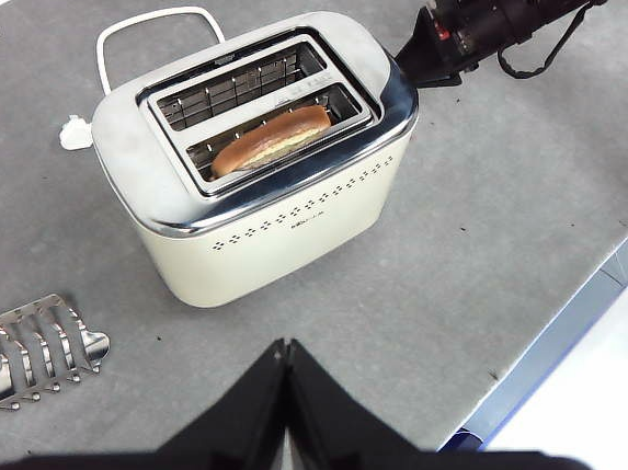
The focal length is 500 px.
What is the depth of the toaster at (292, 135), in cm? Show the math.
Actual span ≈ 24.6 cm
Edge pixels: (130, 216), (405, 79)
Span in the image = √((405 − 130)² + (216 − 79)²) = 307 px
Depth = focal length × actual span / span in the image = 500 × 24.6 / 307 = 40.1 cm
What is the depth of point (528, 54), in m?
0.679
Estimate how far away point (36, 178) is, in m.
0.571
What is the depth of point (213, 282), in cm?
43.8
